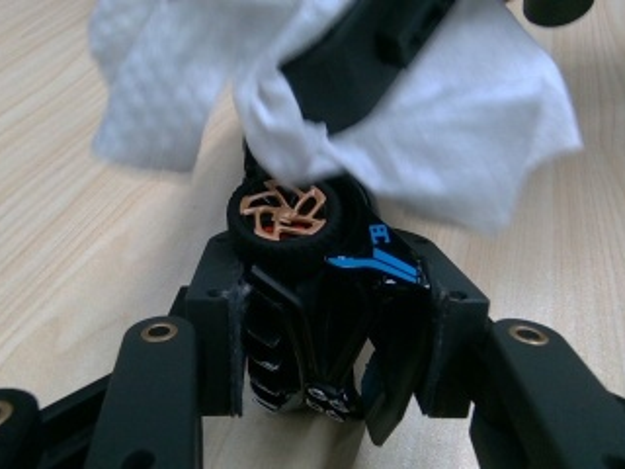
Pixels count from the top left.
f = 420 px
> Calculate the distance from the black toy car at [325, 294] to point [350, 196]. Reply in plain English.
0.021 m or so.
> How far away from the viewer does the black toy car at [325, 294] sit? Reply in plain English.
Maybe 0.083 m.
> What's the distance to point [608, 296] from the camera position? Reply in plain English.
Estimated at 0.150 m.
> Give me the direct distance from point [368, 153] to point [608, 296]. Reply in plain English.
I'd say 0.115 m.
